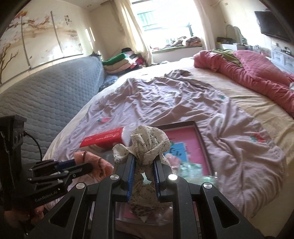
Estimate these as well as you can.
- Estimate the true distance between the pink book at (185,146) and the red box at (103,138).
Options: 0.260 meters | 0.124 meters | 0.059 meters
- 0.260 meters
- Estimate how far from the lens the point at (78,52) is.
Options: 0.766 meters | 2.308 meters | 4.007 meters | 1.329 meters
- 1.329 meters
- What distance separates the red box at (103,138) from the camera?
Options: 0.178 meters | 0.699 meters | 0.353 meters | 0.090 meters
- 0.353 meters
- The speckled cream cloth at (147,145) closer than the pink book at (185,146)?
Options: Yes | No
- Yes
- What depth does the camera see the point at (188,43) at?
Options: 3.899 meters | 2.189 meters
- 2.189 meters
- The point at (81,146) — depth?
Options: 0.164 meters | 0.353 meters
- 0.353 meters
- What is the depth value of the point at (240,134)?
Options: 0.276 meters | 0.136 meters
- 0.276 meters
